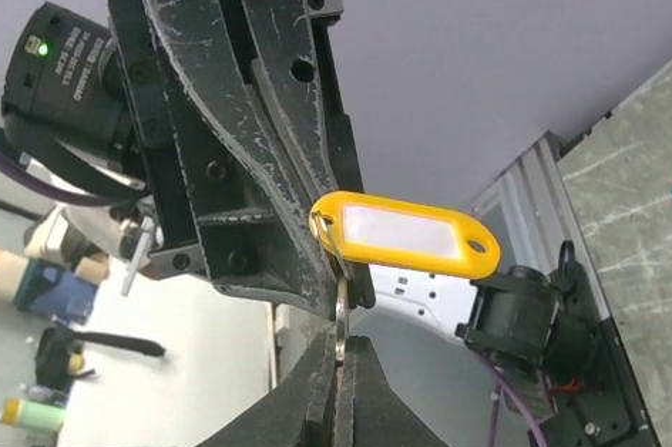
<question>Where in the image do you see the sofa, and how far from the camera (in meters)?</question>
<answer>not found</answer>
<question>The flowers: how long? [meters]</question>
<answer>no flowers in this image</answer>
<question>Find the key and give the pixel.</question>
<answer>(406, 234)</answer>
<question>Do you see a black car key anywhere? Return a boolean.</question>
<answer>false</answer>
